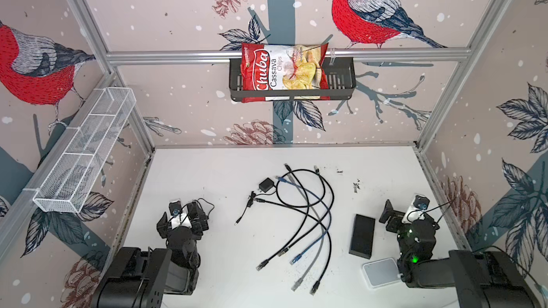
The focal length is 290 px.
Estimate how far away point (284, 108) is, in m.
1.166
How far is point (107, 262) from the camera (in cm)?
96.2
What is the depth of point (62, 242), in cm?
77.6
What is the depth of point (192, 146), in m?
1.331
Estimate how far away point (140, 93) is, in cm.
109.2
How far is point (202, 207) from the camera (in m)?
1.040
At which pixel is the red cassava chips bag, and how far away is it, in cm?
(264, 66), 90.8 cm
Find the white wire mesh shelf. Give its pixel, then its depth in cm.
(68, 182), 72.4 cm
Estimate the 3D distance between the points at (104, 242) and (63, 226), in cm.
20.4
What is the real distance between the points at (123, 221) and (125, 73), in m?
0.541
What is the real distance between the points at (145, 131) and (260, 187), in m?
0.565
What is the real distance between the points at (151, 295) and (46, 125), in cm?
57.5
